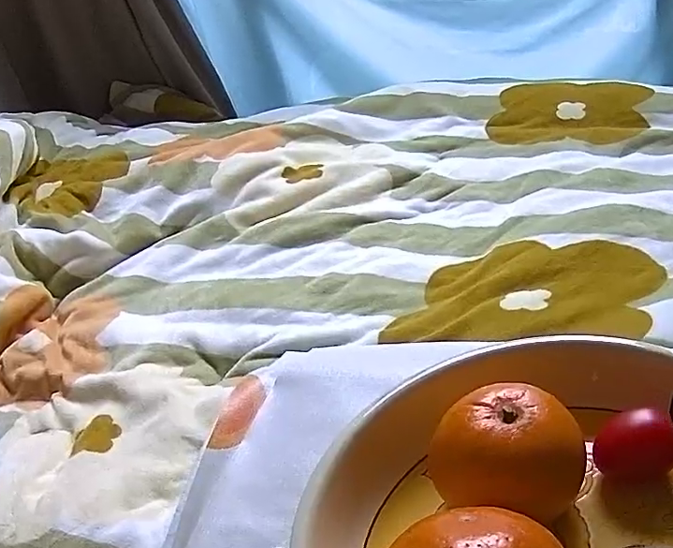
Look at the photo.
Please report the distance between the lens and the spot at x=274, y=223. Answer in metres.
0.939 m
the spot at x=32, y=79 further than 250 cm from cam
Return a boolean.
False
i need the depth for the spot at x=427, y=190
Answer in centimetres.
96.1 cm
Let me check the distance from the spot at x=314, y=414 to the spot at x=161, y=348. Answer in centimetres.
47.3 cm
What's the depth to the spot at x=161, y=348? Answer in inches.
30.2 in
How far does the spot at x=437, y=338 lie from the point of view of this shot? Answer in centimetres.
66.4 cm
